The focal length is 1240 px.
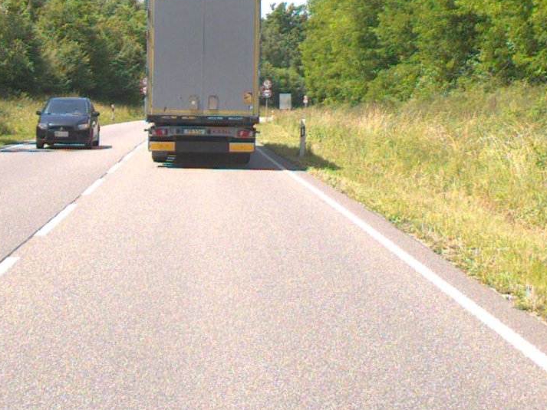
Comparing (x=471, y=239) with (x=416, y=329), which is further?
(x=471, y=239)

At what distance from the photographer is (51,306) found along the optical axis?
9.09m

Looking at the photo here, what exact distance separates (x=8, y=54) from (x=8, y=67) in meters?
1.17

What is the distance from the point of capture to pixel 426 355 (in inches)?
302

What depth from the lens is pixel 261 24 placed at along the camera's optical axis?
2662 cm

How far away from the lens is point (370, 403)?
20.9ft

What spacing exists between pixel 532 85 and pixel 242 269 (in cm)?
2651

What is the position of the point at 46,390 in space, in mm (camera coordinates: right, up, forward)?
(-1210, -937, 6658)

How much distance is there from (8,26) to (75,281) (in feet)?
223

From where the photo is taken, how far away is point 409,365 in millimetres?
7285

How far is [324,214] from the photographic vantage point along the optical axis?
55.0 feet

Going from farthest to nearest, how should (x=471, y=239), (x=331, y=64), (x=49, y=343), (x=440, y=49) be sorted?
(x=331, y=64) → (x=440, y=49) → (x=471, y=239) → (x=49, y=343)

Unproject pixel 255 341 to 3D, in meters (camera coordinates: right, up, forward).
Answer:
(-0.11, -0.82, 7.93)

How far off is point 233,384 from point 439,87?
43.5 metres

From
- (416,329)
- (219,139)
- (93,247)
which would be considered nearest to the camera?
(416,329)

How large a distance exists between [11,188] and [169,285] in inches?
442

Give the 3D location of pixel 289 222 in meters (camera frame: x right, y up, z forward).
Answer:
(0.20, -0.21, 15.56)

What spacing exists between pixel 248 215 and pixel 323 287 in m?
6.29

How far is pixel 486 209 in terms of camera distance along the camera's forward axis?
59.6ft

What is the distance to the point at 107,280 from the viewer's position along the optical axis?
10.4m

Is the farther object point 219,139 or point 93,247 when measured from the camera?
point 219,139

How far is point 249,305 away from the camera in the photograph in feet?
30.4

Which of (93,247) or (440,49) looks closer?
(93,247)
